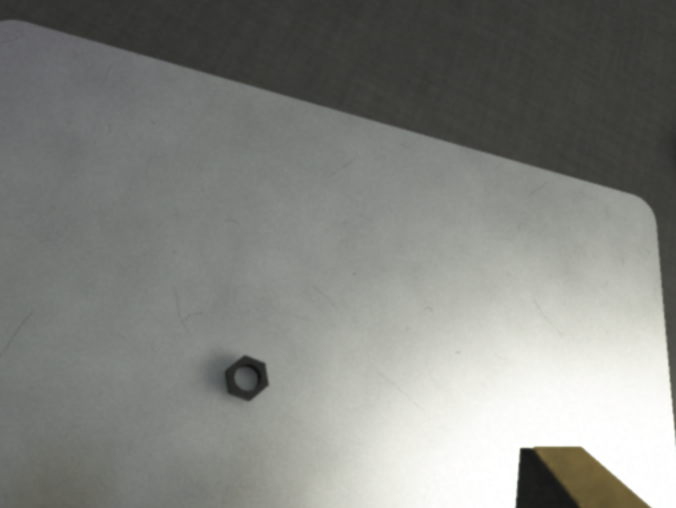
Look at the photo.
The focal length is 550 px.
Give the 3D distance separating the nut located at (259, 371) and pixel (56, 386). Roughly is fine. roughly 6 centimetres
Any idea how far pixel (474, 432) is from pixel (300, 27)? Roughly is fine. roughly 18 centimetres
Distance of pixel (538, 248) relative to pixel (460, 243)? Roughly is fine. roughly 4 centimetres
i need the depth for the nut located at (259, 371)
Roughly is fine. roughly 18 centimetres
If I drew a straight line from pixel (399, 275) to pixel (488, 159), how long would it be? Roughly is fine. roughly 7 centimetres
